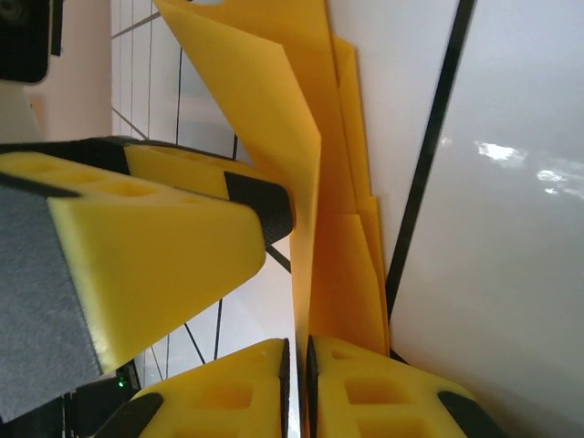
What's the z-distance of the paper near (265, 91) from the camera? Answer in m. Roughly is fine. Somewhere near 0.10 m.
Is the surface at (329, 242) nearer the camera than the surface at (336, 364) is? No.
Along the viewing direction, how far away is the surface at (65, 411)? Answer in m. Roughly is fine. Close to 0.42 m.
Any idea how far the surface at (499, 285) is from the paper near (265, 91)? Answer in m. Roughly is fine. Around 0.08 m, point to point.
